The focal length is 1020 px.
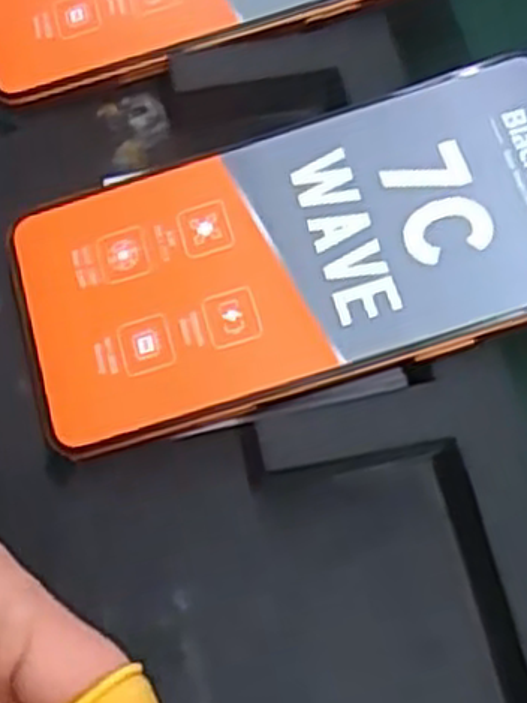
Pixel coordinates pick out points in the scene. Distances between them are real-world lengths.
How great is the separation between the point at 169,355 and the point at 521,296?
94 millimetres

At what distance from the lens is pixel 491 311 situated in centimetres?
27.1

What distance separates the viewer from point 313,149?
28.9 centimetres

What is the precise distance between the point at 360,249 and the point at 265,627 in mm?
101

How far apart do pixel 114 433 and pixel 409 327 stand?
83 mm

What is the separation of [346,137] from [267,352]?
0.067 m

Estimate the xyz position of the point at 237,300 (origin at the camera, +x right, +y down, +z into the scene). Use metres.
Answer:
(-0.007, -0.014, 0.282)

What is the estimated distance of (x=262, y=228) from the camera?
286mm

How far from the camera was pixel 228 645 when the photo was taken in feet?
0.890

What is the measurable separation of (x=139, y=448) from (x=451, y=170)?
11.5 centimetres

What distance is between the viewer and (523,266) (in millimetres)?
273

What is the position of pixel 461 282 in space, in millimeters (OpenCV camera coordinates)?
(52, -19, 274)

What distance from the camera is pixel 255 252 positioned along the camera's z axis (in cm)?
28.4

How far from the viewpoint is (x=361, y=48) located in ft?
1.018

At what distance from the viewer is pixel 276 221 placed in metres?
0.286

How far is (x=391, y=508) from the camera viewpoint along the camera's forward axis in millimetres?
284

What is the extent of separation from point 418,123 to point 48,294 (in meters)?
0.115

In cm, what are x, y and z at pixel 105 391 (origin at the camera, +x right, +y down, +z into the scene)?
(-4.3, 1.1, 27.7)

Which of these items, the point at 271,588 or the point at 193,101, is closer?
the point at 271,588
